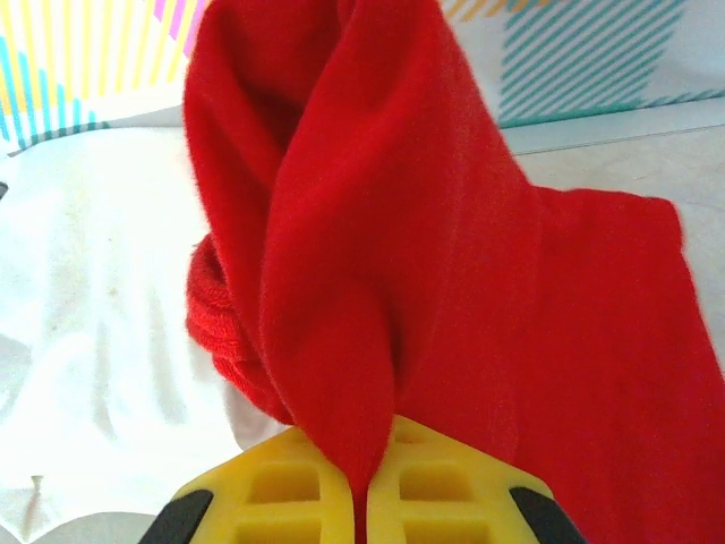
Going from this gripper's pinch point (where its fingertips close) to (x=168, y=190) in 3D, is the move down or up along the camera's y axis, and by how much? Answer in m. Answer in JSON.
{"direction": "up", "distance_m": 0.085}

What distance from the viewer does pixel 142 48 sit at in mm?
243

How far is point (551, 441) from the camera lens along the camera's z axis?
201mm

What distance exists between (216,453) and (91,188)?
0.19m

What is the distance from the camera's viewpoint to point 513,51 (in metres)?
0.25

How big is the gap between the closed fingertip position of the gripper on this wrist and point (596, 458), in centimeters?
16.2

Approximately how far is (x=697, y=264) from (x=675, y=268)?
12 millimetres

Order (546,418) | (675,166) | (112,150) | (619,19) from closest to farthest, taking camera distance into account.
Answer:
(546,418), (619,19), (675,166), (112,150)

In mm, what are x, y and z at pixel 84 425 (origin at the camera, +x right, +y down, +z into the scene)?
(-154, 86, 249)

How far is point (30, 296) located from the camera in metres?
0.28

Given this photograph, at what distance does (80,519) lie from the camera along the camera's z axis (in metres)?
0.28

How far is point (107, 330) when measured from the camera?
0.26 meters

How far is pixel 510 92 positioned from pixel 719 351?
0.18m

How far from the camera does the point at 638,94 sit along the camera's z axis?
27.8 cm

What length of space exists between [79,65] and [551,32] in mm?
265

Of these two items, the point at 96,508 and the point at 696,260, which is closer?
the point at 696,260

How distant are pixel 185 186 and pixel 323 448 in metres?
0.23

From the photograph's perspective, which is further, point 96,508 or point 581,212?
point 96,508

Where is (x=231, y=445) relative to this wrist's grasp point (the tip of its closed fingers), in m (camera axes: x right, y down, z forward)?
(-0.063, 0.052, 0.130)

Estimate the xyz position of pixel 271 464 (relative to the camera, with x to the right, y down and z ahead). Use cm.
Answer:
(-1.4, 3.0, 7.1)

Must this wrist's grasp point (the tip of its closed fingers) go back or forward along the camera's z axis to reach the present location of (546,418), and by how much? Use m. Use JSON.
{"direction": "forward", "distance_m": 0.112}

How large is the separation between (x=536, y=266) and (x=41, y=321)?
0.954ft

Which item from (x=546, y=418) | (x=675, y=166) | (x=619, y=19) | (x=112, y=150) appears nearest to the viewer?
(x=546, y=418)

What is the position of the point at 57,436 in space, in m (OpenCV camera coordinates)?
(-0.172, 0.094, 0.253)

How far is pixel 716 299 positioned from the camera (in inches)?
9.08

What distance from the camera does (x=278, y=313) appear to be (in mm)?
71

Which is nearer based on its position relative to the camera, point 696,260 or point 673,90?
point 696,260
